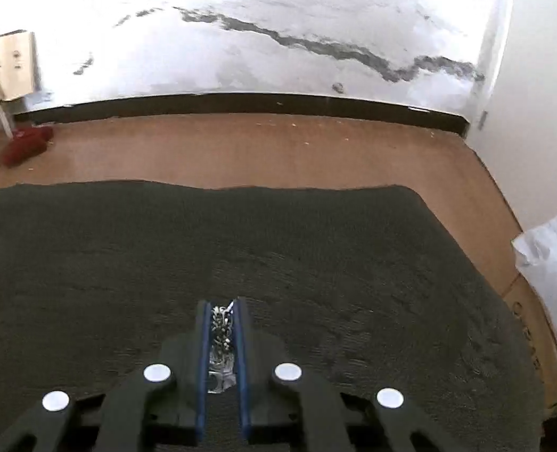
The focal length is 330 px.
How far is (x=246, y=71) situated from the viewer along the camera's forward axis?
4.515ft

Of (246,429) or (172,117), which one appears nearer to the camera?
(246,429)

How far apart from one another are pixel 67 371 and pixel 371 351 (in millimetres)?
272

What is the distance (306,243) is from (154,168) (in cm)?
99.3

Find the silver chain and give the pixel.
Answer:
(221, 339)

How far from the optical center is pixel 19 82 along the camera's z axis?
1090 millimetres

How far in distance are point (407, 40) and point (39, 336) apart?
65.46 inches

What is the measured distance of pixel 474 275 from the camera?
340mm

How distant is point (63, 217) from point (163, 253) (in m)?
0.157

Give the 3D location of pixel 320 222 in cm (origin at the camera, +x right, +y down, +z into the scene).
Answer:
(4.9, -0.5, 38.1)

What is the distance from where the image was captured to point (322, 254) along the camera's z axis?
0.347m

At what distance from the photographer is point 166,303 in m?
0.286

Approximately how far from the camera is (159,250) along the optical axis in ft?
1.083

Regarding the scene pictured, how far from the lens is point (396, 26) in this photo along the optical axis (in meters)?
1.234

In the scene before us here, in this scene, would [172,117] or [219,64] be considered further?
[172,117]

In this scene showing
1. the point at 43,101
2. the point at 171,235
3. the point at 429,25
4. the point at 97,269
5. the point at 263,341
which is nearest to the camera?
the point at 263,341

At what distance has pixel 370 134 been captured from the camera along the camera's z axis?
146.5 centimetres

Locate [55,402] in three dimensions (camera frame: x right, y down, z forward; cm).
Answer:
(-5.1, 4.3, 5.6)
